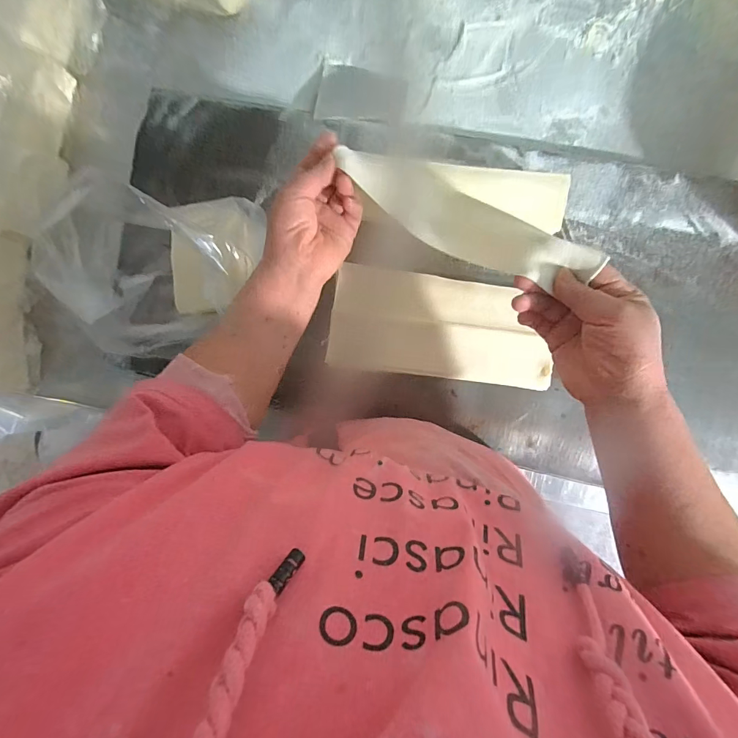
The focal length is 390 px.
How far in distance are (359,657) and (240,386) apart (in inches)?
8.70

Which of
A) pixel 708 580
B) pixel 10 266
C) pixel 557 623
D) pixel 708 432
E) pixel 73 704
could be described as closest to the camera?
pixel 73 704

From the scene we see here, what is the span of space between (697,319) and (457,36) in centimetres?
43.5

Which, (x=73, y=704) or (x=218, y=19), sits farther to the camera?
(x=218, y=19)

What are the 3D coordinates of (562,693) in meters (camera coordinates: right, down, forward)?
(0.076, 0.128, 0.154)

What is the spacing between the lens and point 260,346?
329mm

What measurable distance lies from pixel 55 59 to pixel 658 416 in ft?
2.568

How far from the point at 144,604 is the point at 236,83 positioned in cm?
57.8

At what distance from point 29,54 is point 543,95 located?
0.599 metres

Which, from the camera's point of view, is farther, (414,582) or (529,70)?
(529,70)

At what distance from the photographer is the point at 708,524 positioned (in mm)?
263

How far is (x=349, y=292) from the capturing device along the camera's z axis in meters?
0.460

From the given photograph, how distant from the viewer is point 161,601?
0.494ft

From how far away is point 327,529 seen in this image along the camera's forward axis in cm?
19.2

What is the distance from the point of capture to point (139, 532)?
0.574 ft

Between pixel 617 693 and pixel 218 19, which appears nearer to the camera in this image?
pixel 617 693

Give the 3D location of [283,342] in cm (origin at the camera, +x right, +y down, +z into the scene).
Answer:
(-7.5, -2.4, 34.4)

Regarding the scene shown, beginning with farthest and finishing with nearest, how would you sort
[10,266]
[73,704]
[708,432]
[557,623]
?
1. [10,266]
2. [708,432]
3. [557,623]
4. [73,704]

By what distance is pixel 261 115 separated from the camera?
477 mm

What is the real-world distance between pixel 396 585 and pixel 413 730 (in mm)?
62

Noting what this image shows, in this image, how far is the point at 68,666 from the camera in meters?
0.127

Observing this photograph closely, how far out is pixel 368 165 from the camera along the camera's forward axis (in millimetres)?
365

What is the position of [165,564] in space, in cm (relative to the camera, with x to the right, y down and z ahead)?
(-8.6, 8.2, 16.4)
